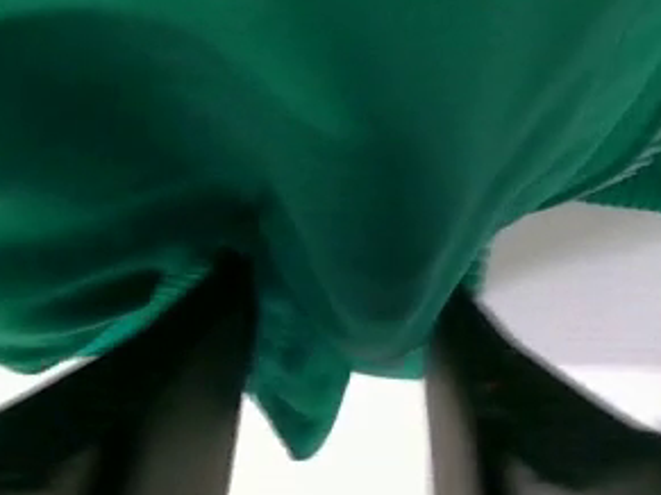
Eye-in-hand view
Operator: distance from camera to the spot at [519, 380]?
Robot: That's 94 mm.
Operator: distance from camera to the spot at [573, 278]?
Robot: That's 148 mm.
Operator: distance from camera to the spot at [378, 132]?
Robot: That's 96 mm.
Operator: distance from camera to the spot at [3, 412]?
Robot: That's 88 mm.
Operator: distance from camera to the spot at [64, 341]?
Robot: That's 136 mm.
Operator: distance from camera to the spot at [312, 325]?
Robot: That's 136 mm.
